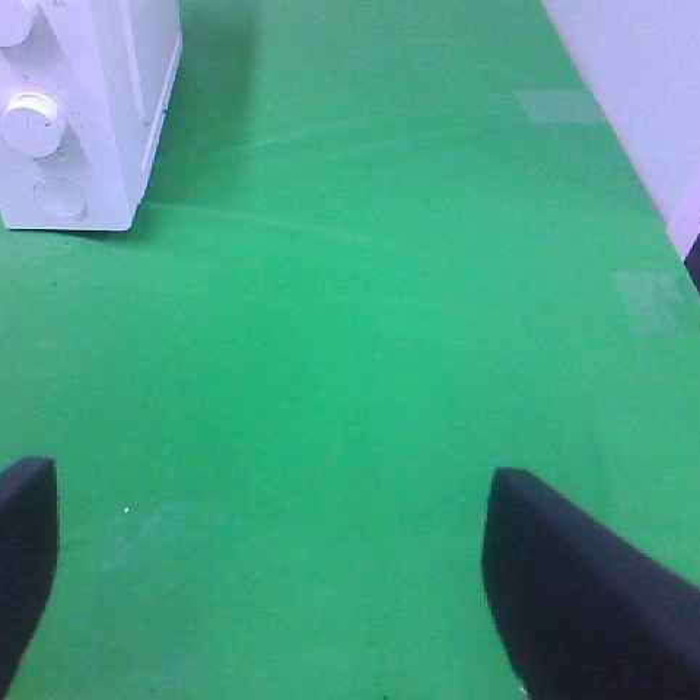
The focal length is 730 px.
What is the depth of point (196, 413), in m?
0.43
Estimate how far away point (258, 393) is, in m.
0.45
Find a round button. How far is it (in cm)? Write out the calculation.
Position in the image: (60, 197)
Opposite edges: (35, 198), (85, 198)
Span in pixels = 85 - 35 = 50 px
Physical span ≈ 3.4 cm
Depth = focal length * physical span / span in pixels = 730 * 3.4 / 50 = 49.6 cm
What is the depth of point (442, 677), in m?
0.34
